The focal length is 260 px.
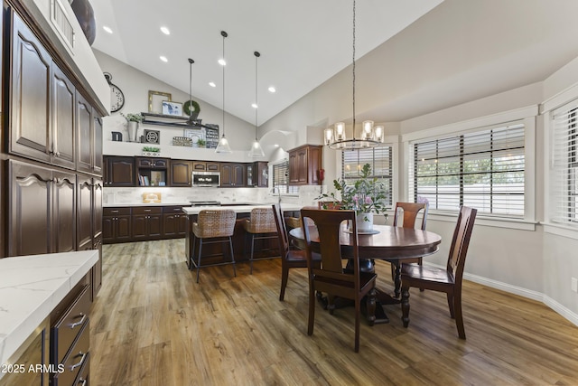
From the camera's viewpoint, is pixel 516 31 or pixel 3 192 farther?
pixel 516 31

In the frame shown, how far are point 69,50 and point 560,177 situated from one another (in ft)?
15.1

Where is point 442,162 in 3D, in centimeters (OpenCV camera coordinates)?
(238, -47, 397)

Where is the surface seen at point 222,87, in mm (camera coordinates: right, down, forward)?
(-1664, -2648, 6438)

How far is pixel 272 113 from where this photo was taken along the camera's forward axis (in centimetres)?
696

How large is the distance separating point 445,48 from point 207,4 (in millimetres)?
3411

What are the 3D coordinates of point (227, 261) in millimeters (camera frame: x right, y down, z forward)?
(-1018, 1129, 4227)

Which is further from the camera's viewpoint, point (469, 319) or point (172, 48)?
point (172, 48)

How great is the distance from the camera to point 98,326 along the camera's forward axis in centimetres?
228

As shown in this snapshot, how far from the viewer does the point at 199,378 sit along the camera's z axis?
1677 mm

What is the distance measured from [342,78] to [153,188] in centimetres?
541

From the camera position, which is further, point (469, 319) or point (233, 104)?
point (233, 104)

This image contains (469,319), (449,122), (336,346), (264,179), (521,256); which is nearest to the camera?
(336,346)

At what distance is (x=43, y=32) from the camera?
153 centimetres

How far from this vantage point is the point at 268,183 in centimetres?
788

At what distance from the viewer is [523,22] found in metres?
2.25

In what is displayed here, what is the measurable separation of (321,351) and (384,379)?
1.53ft

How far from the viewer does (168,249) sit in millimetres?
5383

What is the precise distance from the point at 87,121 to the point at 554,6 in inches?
166

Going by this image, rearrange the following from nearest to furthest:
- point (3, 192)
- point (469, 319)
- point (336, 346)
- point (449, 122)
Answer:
1. point (3, 192)
2. point (336, 346)
3. point (469, 319)
4. point (449, 122)

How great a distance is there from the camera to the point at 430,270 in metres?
2.42

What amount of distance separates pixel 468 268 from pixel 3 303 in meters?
4.38

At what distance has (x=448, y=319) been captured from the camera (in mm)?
2410
